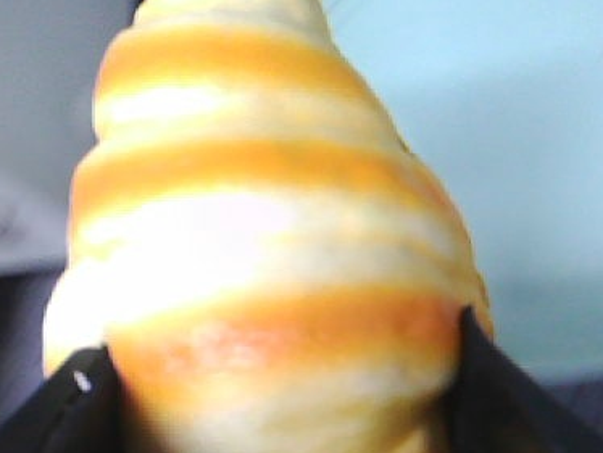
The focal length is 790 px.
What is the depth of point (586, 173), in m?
0.26
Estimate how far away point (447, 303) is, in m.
0.11
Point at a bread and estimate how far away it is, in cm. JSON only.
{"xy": [273, 273], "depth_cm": 10.6}
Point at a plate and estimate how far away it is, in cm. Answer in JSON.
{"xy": [563, 18], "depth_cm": 28.4}
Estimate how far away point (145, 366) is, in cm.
10.5
